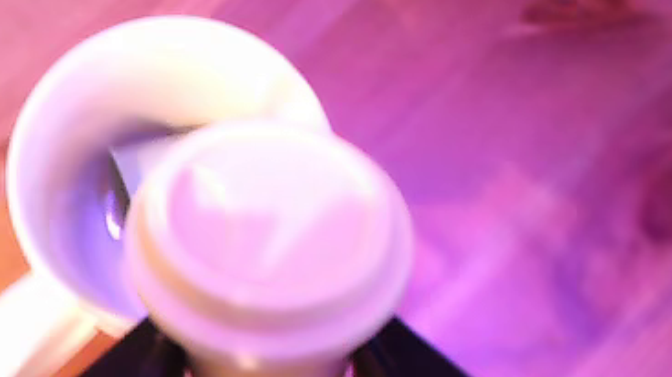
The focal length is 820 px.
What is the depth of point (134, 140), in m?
0.26
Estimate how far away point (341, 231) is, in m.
0.10
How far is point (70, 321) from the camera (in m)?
0.20
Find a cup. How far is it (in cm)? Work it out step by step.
Pixel: (268, 240)
Edge pixels: (190, 357), (344, 141)
Apparent size = sqrt((344 - 190)^2 + (357 - 141)^2) = 265 px
Real size: about 3.4 cm
Depth = focal length * real size / apparent size = 820 * 3.4 / 265 = 10.5 cm
